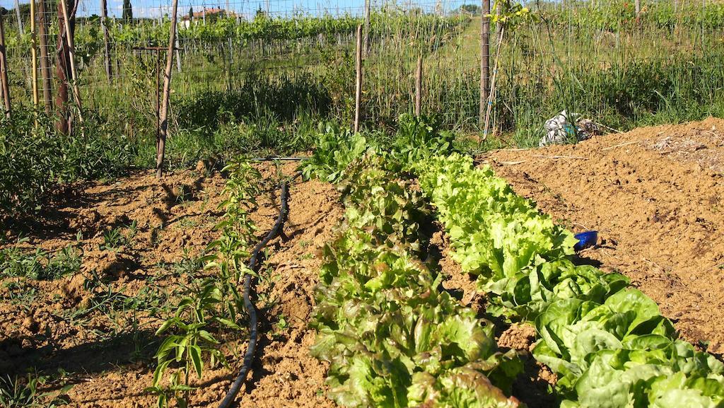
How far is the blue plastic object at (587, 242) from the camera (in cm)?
456.6
